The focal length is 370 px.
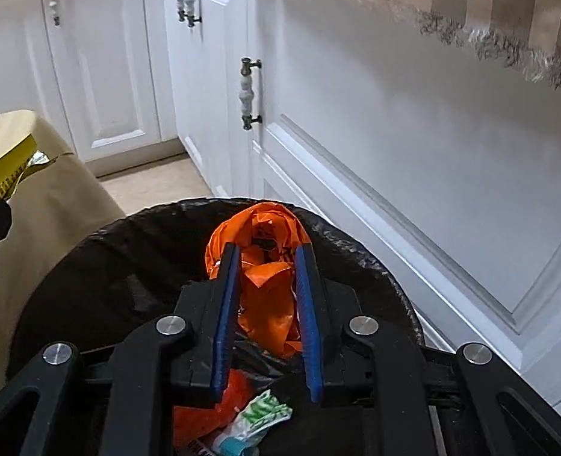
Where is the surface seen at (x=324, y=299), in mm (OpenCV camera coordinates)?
(11, 18, 94)

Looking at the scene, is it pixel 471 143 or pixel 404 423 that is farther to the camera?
pixel 471 143

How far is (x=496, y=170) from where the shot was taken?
0.788ft

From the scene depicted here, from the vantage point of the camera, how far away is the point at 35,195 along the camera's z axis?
0.239 m

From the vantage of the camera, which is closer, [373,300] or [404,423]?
[404,423]

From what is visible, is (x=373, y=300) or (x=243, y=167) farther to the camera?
(x=243, y=167)

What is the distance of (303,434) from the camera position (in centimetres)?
24.9

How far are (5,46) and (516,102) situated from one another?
111.8cm

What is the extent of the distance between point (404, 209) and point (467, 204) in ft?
0.259

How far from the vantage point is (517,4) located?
133 mm

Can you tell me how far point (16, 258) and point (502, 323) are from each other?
1.235 feet

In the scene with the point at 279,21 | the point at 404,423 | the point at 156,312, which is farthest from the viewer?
the point at 279,21

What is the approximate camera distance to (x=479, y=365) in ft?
0.224

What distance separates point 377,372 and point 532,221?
22.8 cm

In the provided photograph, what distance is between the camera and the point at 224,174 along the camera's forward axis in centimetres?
85.5

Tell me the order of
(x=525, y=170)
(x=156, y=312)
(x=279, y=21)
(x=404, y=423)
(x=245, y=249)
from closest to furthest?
(x=404, y=423)
(x=245, y=249)
(x=525, y=170)
(x=156, y=312)
(x=279, y=21)

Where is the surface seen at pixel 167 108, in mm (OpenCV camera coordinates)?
(-371, -381, 1122)

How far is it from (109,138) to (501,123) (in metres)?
1.143

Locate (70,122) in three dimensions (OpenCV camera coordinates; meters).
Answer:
(-0.648, -0.302, 0.979)

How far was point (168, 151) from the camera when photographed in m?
1.239

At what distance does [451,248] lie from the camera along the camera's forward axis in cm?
31.2

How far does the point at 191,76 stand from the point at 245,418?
31.21 inches

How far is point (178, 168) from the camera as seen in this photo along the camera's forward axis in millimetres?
1208
